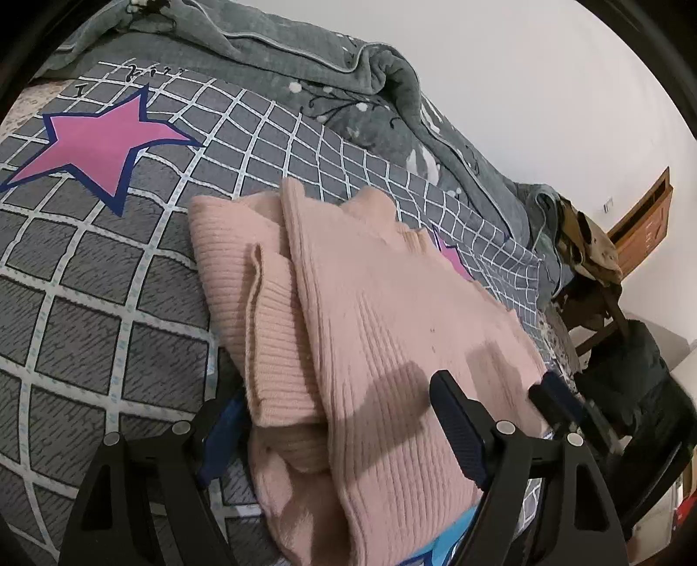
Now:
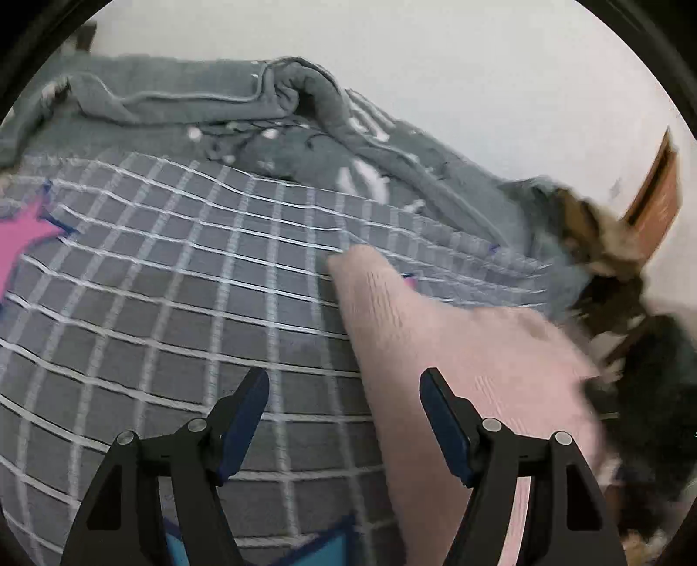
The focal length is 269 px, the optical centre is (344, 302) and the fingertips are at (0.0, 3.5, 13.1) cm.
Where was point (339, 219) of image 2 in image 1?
[408, 192]
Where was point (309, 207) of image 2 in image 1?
[385, 178]
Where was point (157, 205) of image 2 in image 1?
[275, 142]
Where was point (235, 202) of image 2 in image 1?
[336, 159]
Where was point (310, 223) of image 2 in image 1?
[390, 191]
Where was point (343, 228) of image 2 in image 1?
[413, 200]
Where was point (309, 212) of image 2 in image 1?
[385, 182]
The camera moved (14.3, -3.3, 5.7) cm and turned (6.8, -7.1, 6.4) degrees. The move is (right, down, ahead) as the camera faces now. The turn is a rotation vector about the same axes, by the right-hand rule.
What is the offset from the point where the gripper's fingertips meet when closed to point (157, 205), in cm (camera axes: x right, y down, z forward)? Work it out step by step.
Same point in image 1: (275, 142)
Lens distortion: too large to triangulate
Estimated depth ≈ 22.6 cm
Right of the camera ≈ -20.3 cm
Down from the camera ≈ -10.6 cm
Offset = (right, down, depth) − fingertips = (-20.3, -10.6, 22.6) − (0.0, 3.5, 13.1) = (-20.3, -14.1, 9.5) cm
Between the fingers? no
